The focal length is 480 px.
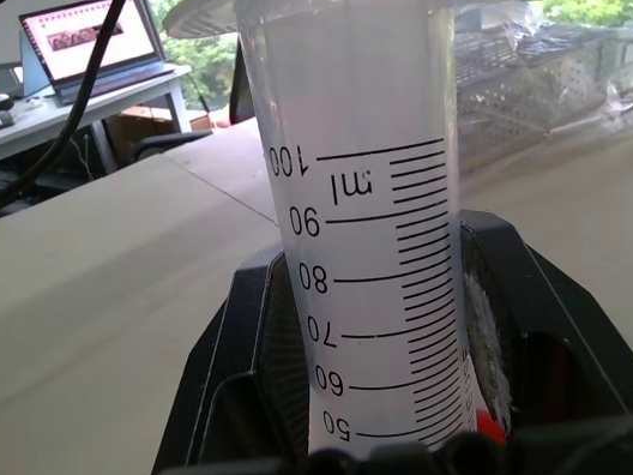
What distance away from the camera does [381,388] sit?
8.5 centimetres

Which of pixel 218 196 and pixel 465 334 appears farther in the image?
pixel 218 196

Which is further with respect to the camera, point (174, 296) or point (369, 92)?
point (174, 296)

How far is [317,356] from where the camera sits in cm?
8.7

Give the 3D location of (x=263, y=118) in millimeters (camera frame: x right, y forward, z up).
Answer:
(-9, 80, 20)

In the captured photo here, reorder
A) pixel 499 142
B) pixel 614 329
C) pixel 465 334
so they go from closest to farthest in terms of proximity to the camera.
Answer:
pixel 614 329, pixel 465 334, pixel 499 142

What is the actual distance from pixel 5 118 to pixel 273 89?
130.3cm

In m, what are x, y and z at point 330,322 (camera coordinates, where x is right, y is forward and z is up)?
(0.002, 0.082, -0.015)

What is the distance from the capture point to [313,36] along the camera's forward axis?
0.070 m

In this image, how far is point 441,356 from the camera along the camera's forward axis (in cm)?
8.5

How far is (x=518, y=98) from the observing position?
1.272ft

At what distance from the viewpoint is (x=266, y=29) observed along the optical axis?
7.3 cm

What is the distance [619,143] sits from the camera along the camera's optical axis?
43.1cm

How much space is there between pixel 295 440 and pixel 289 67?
57mm

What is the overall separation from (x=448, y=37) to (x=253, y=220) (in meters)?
0.343

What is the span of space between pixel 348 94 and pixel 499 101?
1.162 ft

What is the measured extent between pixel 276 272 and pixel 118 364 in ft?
0.727

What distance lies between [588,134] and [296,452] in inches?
17.48

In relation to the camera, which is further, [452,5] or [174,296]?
[174,296]

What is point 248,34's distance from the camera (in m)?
0.075

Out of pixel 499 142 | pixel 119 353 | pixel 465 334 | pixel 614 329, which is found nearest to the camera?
pixel 614 329

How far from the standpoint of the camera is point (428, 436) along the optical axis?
8.9cm

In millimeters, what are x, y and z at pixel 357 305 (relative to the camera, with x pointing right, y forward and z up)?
(7, 79, -11)
